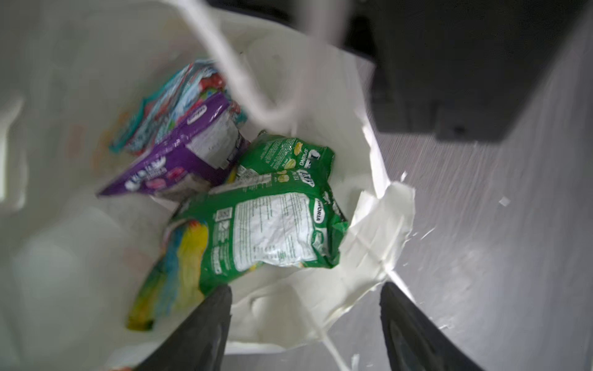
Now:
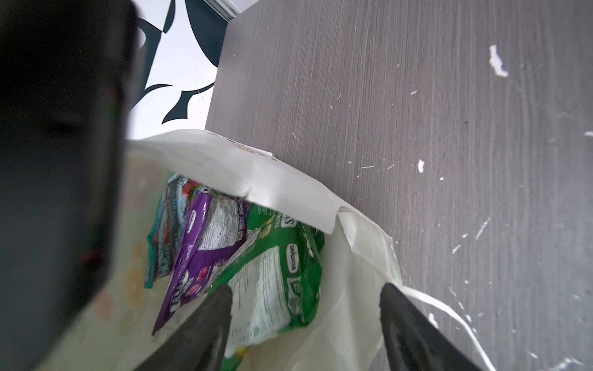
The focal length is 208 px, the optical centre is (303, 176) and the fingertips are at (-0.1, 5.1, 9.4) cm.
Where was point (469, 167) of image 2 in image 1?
[434, 191]
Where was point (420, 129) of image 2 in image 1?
[411, 151]
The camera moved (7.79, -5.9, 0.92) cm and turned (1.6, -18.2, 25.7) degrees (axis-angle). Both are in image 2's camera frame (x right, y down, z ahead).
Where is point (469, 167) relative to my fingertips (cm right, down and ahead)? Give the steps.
In image 1: (434, 191)
Lens distortion: small
Without the rotation = (434, 191) rotated by (-1.6, 18.2, -25.7) degrees = (543, 108)
Shift in x = 543 − 469 = 74 px
Pixels from centre = 543 − 303 = 240 px
Depth = (focal length × move right − pixels from centre × move ahead) ÷ shift = (208 × 7.79 − 240 × 0.92) ÷ 74 = (1620.32 − 220.8) ÷ 74 = 1399.52 ÷ 74 = 18.9 cm
Right of the camera = (x − centre x) × depth ÷ focal length = (469 − 303) × 18.9 ÷ 208 = 15.1 cm
Down from the camera = (y − centre y) × depth ÷ focal length = (167 − 176) × 18.9 ÷ 208 = -0.8 cm
From the fingertips = (right, down, depth) − fingertips = (15.1, -0.8, 18.9) − (-0.1, 5.1, 9.4) = (15.2, -5.9, 9.5) cm
Between the fingers? no
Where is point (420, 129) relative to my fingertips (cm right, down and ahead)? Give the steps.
In image 1: (411, 151)
Lens distortion: small
Without the rotation = (411, 151) rotated by (-1.6, 18.2, -25.7) degrees = (483, 80)
Shift in x = 483 − 420 = 63 px
Pixels from centre = 483 − 303 = 180 px
Depth = (focal length × move right − pixels from centre × move ahead) ÷ shift = (208 × 7.79 − 180 × 0.92) ÷ 63 = (1620.32 − 165.6) ÷ 63 = 1454.72 ÷ 63 = 23.1 cm
Right of the camera ≈ 13.0 cm
Down from the camera ≈ -4.9 cm
From the fingertips = (right, down, depth) − fingertips = (13.0, -4.9, 23.1) − (-0.1, 5.1, 9.4) = (13.1, -10.0, 13.7) cm
Between the fingers? no
